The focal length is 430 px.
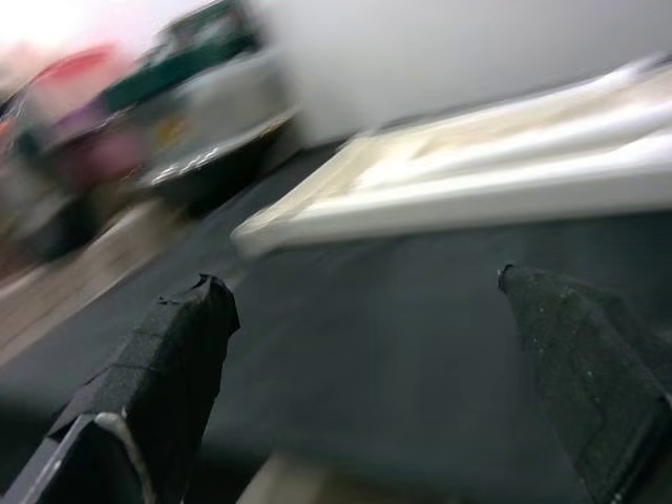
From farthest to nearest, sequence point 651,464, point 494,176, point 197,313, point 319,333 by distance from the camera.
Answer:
point 494,176, point 319,333, point 197,313, point 651,464

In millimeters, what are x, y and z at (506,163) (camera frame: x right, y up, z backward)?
(171, 91, -447)

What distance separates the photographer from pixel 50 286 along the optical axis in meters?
0.89

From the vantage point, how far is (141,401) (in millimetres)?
62

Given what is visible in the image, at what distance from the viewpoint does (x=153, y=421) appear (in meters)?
0.07

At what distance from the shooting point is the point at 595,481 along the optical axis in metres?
0.07

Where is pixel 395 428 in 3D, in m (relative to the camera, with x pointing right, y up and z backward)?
(0.031, -0.104, -0.250)

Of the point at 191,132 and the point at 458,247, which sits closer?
the point at 458,247

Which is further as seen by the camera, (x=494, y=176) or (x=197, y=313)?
(x=494, y=176)

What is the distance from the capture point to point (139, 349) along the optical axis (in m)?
0.07

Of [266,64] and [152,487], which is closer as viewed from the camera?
[152,487]

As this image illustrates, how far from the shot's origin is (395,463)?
0.23 meters

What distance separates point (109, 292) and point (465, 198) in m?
0.51

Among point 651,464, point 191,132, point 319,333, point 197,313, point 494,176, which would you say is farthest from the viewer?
point 191,132

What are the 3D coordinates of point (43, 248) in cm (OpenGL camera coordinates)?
(-61.8, 0.5, -88.6)

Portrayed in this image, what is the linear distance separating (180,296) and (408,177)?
44.9cm

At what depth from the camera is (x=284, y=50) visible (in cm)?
99.4

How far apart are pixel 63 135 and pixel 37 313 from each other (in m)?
0.43

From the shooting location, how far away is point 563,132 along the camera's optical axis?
0.43m

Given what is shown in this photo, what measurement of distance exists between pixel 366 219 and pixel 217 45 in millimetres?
659

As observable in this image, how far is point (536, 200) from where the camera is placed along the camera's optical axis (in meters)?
0.39

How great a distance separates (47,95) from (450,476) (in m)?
1.23

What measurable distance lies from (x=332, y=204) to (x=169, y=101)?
1.681 feet
